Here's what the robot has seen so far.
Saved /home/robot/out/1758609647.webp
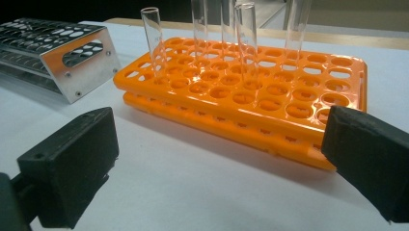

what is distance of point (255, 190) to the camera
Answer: 167 mm
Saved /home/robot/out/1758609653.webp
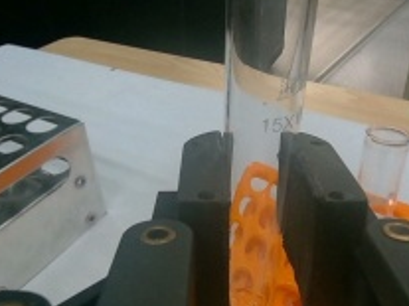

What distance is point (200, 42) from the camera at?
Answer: 1507 mm
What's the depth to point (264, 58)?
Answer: 73 mm
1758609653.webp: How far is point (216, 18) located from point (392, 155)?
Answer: 1420 mm
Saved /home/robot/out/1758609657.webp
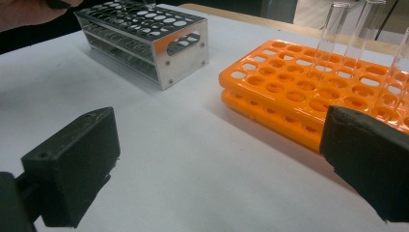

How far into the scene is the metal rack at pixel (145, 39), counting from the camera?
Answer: 267 mm
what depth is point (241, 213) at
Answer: 170 mm
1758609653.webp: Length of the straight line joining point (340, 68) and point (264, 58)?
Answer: 2163 mm
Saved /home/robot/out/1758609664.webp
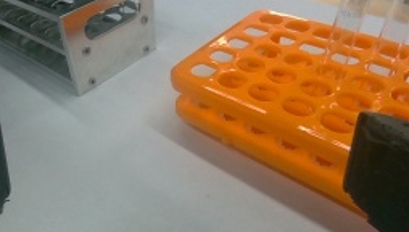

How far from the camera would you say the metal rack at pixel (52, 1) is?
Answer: 271 mm
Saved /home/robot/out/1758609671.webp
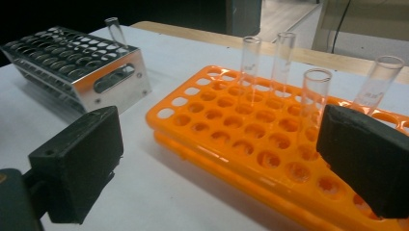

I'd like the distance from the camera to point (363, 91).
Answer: 151 mm
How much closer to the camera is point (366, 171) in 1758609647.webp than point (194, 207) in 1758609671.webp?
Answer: 121 mm
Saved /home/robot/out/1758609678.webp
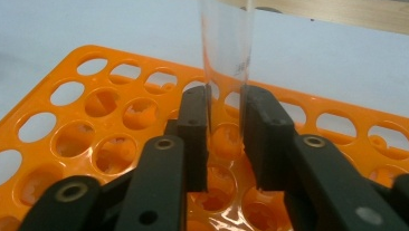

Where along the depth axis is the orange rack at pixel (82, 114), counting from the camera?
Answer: 120 mm
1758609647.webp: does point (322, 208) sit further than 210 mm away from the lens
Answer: No
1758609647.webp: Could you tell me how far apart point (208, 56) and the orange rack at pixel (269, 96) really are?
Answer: 105 mm
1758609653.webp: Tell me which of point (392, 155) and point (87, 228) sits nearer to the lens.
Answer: Point (392, 155)
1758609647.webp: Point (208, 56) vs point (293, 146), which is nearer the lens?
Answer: Point (293, 146)
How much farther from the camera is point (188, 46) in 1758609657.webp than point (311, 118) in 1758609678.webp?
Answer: 192 mm
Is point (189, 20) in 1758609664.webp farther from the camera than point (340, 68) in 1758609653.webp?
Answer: No
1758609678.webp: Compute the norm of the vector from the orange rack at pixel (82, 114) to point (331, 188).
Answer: 111 mm
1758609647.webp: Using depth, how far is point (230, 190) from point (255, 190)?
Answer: 21 mm
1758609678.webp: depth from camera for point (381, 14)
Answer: 272 mm
